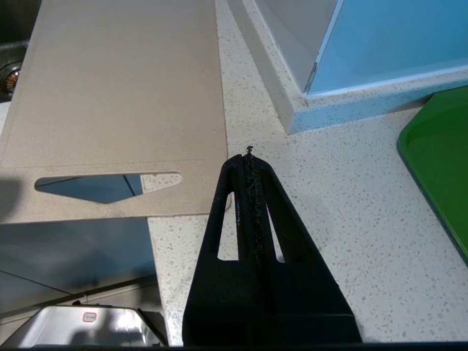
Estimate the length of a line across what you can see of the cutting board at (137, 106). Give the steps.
True size ≈ 25.0 cm
Endpoints: (7, 113), (222, 102)
Apparent size = sqrt((222 - 7)^2 + (113 - 102)^2) = 215 px
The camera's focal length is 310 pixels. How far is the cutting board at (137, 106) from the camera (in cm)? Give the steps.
Depth = focal length * true size / apparent size = 310 * 25.0 / 215 = 36.0 cm
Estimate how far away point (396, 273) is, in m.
0.291
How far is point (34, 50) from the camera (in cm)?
40.4
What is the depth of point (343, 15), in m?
0.248
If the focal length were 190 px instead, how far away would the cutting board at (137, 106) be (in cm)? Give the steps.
Depth = focal length * true size / apparent size = 190 * 25.0 / 215 = 22.1 cm
